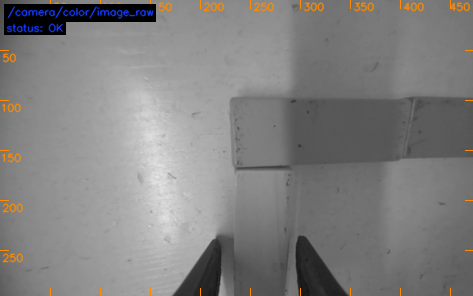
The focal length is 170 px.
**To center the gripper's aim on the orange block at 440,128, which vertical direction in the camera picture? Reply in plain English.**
It's up.

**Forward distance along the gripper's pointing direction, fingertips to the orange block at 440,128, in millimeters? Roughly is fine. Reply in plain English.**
Close to 18 mm.

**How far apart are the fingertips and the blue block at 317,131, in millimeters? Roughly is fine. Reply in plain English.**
It measures 69 mm.

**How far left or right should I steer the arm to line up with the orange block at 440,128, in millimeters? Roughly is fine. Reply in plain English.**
My estimate is 92 mm right.

